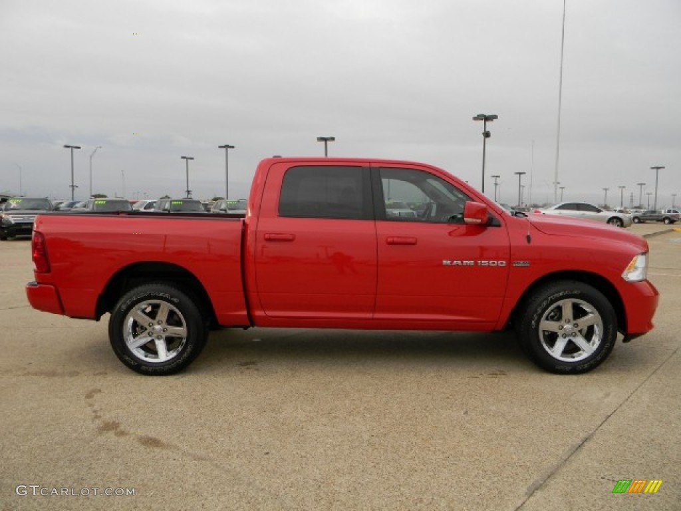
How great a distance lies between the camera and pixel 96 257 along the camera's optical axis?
4.39 m

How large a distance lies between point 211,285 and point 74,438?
1.55 meters

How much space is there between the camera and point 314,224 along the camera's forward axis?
4.38 m

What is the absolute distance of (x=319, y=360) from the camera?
4.90 metres

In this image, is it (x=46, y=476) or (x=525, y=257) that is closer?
(x=46, y=476)

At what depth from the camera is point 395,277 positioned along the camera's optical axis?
4.34m

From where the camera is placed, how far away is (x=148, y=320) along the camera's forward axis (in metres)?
4.43

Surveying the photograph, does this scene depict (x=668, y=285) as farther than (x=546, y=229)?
Yes

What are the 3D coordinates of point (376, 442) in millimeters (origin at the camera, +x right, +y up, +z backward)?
(220, -1134, -3229)

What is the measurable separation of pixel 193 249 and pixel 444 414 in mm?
2340

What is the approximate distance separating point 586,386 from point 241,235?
3.00 metres

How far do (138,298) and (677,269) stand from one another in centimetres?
1161

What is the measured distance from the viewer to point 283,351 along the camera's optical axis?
518 cm

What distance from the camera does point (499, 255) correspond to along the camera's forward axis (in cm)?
434

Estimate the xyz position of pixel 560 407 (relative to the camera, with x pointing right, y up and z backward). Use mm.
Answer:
(1555, -1075, -3770)

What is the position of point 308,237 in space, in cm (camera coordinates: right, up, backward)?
(-26, 14, -432)

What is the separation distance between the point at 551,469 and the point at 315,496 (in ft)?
4.29

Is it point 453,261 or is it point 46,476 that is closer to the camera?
point 46,476

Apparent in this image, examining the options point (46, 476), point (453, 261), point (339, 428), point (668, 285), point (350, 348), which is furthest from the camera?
point (668, 285)

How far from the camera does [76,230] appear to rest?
173 inches

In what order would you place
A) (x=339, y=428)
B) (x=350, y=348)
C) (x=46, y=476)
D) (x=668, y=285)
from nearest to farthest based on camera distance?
1. (x=46, y=476)
2. (x=339, y=428)
3. (x=350, y=348)
4. (x=668, y=285)

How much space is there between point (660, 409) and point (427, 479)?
201 cm

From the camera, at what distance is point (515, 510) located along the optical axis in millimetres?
2549
